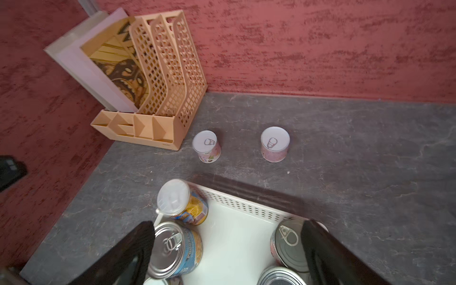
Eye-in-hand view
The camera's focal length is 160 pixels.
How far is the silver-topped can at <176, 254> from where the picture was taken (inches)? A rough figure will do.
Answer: approximately 11 inches
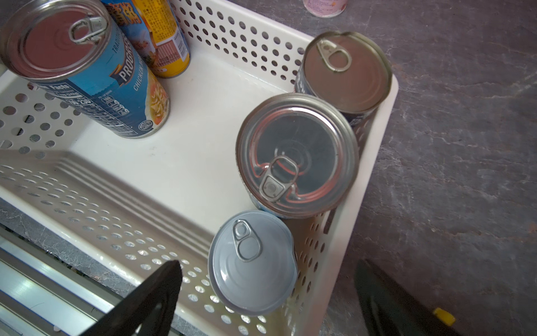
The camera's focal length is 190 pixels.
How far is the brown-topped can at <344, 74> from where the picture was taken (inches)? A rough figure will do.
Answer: approximately 6 inches
